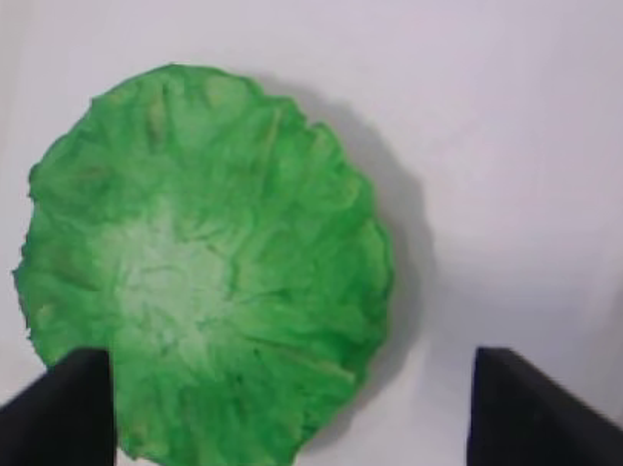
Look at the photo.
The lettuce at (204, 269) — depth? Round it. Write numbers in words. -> twenty centimetres
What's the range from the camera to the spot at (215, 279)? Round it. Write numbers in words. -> twenty centimetres
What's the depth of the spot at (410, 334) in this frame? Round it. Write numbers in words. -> twenty-two centimetres
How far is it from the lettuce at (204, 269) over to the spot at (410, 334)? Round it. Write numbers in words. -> six centimetres
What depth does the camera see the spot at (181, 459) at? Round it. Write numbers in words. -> twenty-one centimetres
